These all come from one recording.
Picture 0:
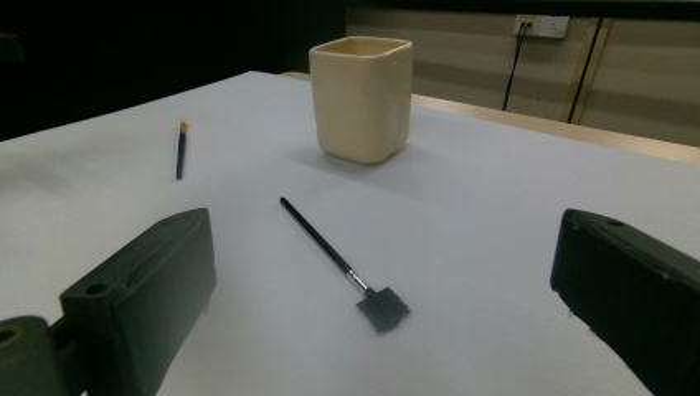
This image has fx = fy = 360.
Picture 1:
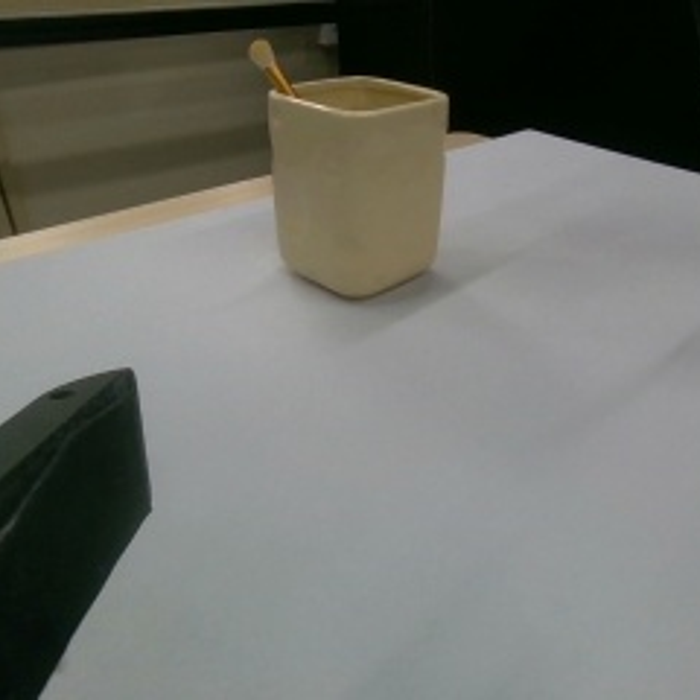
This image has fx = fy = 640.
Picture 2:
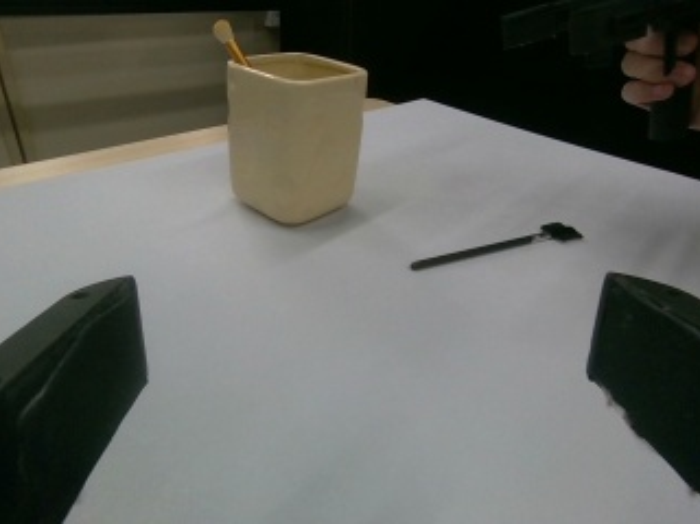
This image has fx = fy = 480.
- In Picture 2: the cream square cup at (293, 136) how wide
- Roughly 10 centimeters
